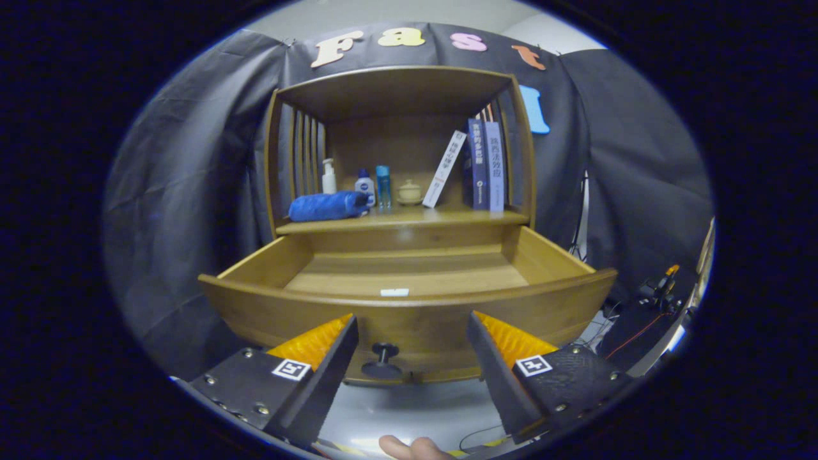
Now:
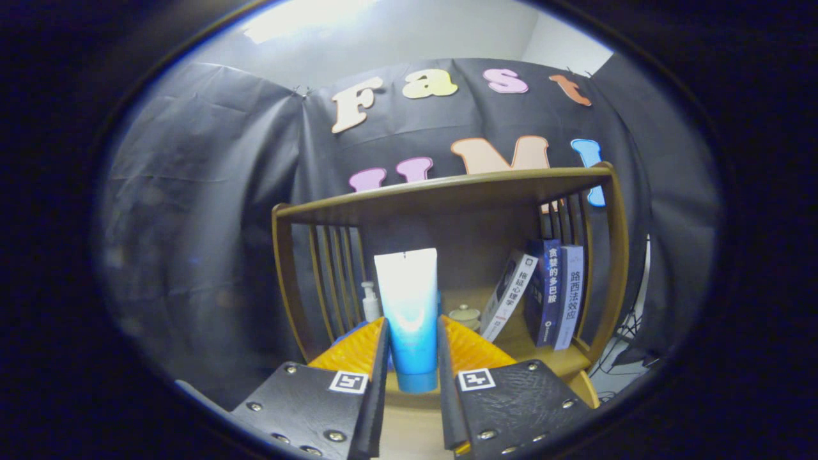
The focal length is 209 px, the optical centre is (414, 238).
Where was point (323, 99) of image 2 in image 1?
[306, 46]
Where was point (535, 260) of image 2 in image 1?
[464, 135]
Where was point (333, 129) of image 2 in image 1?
[312, 64]
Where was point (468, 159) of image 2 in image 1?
hidden
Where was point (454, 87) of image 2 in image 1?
[422, 41]
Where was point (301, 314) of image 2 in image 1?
[275, 163]
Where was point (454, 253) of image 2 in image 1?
[402, 144]
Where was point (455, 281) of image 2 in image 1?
[402, 165]
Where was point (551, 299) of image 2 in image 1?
[478, 160]
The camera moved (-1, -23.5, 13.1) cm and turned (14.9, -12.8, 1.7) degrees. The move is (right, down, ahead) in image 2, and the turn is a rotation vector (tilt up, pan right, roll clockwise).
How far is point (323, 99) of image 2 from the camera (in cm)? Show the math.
Match in image 1: (306, 46)
Lens distortion: too large to triangulate
Estimated depth ≈ 82.9 cm
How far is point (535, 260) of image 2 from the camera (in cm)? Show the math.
Match in image 1: (464, 135)
Lens distortion: too large to triangulate
Estimated depth ≈ 37.2 cm
